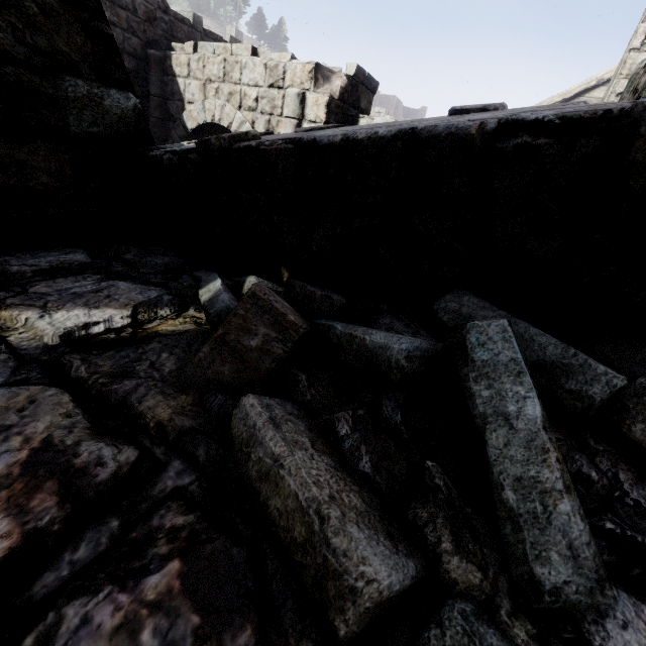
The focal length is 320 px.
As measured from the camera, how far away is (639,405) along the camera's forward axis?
93cm

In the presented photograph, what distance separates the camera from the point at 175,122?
862 cm

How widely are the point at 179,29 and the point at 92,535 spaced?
39.5 feet

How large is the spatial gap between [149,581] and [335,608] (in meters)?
0.49

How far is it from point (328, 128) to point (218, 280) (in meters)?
1.69

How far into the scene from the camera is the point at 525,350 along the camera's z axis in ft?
3.71

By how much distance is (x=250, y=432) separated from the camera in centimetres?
106

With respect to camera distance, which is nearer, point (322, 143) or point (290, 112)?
point (322, 143)

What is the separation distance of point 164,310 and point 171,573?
1596mm

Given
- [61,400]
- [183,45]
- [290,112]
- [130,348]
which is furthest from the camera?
[183,45]

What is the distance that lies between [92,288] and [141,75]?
926cm

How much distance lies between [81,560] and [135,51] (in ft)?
36.3

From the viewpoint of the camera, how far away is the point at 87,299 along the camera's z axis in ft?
6.76

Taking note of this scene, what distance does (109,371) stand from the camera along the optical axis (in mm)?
1505

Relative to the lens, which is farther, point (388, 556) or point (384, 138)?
point (384, 138)

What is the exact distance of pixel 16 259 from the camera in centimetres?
238

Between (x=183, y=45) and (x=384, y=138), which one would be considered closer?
(x=384, y=138)

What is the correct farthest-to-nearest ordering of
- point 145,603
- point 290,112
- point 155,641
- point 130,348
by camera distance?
point 290,112, point 130,348, point 145,603, point 155,641

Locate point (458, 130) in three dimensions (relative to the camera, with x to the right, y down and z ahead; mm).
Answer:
(509, -720, 1210)

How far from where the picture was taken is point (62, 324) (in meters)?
1.77

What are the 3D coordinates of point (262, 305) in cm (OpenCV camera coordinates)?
(-27, -8, 144)

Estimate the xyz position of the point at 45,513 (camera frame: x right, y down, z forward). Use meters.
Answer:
(-0.80, 0.55, 0.93)

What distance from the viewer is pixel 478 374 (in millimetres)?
941
